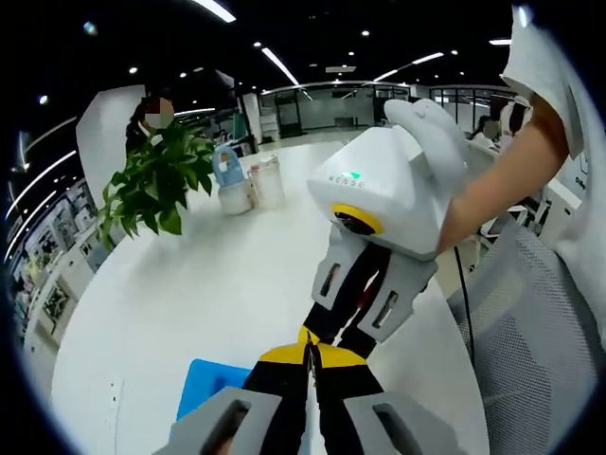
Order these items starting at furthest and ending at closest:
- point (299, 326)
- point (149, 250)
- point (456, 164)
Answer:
1. point (149, 250)
2. point (299, 326)
3. point (456, 164)

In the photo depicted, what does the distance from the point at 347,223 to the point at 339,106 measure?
243.26 inches

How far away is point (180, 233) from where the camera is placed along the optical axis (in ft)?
1.338

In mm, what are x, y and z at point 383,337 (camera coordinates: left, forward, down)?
(-47, 118, 64)

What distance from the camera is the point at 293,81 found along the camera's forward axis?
4141mm

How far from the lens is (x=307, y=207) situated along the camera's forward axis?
0.549 meters

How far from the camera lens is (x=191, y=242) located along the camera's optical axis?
497 mm

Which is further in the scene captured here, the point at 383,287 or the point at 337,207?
the point at 383,287

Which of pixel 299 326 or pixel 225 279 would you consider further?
pixel 225 279

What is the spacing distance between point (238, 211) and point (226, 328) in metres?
0.377

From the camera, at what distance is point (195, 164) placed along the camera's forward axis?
1.267 feet

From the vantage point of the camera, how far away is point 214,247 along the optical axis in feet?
1.504

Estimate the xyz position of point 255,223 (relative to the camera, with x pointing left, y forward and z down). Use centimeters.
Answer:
(15.5, 52.0, -5.4)

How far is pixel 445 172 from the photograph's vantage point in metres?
0.073

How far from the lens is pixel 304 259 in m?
0.384

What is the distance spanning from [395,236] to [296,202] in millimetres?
506

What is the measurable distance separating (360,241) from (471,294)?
0.743 feet

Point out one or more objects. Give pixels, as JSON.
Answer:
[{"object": "grey mesh chair", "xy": [530, 352]}]
